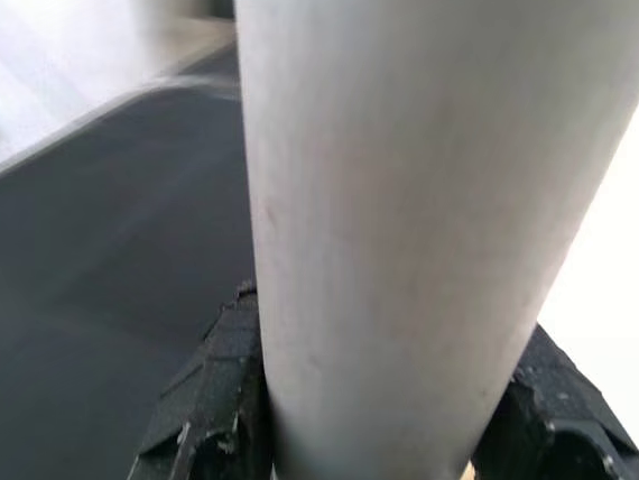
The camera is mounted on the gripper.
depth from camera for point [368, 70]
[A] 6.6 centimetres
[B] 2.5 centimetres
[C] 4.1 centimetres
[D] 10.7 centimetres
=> C
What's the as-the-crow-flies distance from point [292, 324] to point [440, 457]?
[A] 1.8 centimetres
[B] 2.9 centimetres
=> B
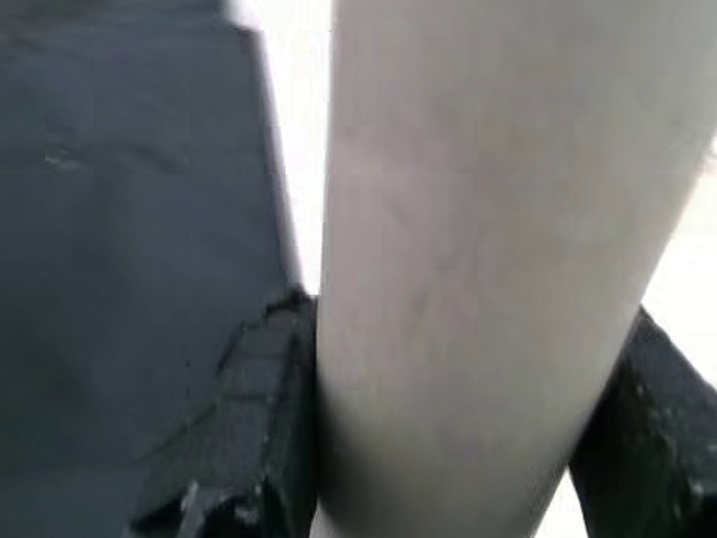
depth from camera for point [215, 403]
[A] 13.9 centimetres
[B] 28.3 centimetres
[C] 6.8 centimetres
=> C
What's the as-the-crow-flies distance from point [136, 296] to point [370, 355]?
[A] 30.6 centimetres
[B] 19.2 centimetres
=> B
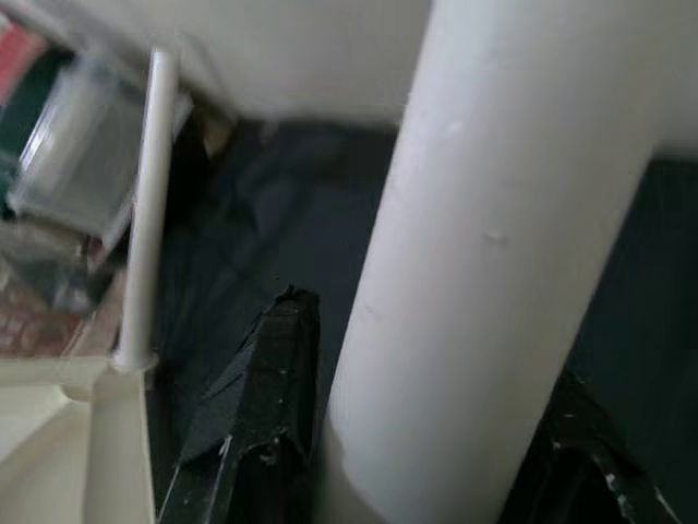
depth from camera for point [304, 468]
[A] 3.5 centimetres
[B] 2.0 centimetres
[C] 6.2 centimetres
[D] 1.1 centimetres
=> C
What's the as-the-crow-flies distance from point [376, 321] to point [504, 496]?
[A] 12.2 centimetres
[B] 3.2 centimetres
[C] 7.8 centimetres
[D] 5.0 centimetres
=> B
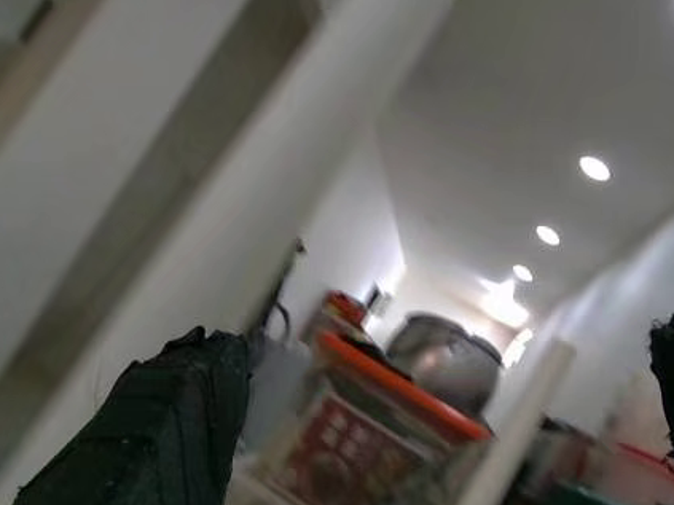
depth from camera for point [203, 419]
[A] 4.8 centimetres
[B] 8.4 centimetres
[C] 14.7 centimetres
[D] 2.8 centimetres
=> B
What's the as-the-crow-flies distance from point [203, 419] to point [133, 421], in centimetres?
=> 1.2 centimetres.
